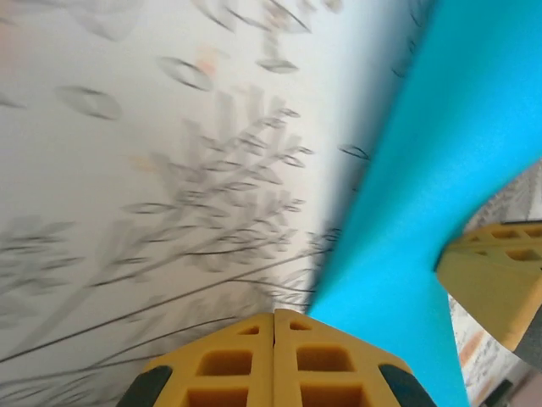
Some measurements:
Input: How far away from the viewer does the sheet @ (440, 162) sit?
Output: Looks like 4.1 inches.
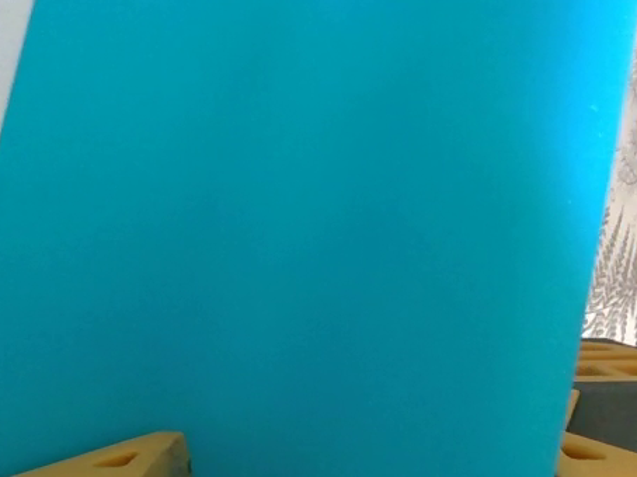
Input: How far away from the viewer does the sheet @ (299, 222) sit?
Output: Looks like 2.7 inches.
